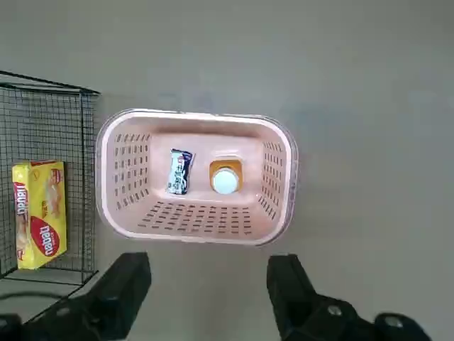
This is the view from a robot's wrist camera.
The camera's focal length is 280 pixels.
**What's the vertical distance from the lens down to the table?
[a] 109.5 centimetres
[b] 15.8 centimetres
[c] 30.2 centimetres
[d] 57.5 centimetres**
d

